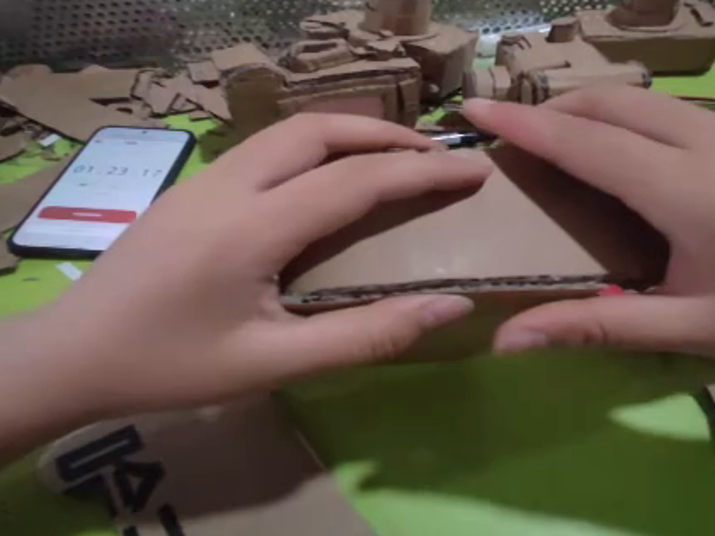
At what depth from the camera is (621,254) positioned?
0.472ft

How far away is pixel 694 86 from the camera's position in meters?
0.47

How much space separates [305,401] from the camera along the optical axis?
270mm

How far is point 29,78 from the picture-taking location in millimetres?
486

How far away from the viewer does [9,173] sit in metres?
0.41

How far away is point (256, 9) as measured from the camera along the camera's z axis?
1.851ft

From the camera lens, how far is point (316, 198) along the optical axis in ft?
0.42

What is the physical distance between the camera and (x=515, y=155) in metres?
0.15
